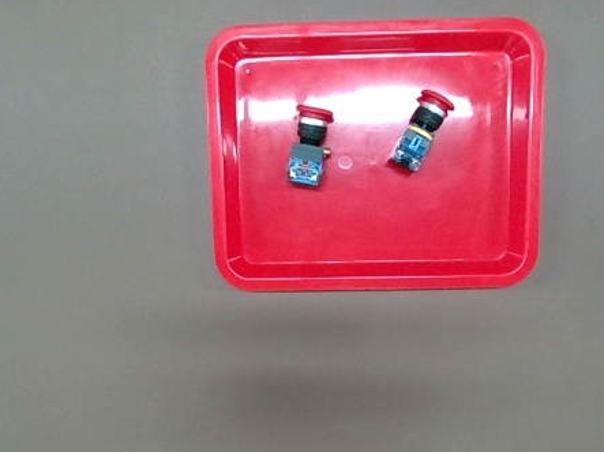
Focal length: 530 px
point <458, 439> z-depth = 57 centimetres.
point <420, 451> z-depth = 57 centimetres.
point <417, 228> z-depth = 56 centimetres.
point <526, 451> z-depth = 57 centimetres.
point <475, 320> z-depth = 56 centimetres.
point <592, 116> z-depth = 54 centimetres.
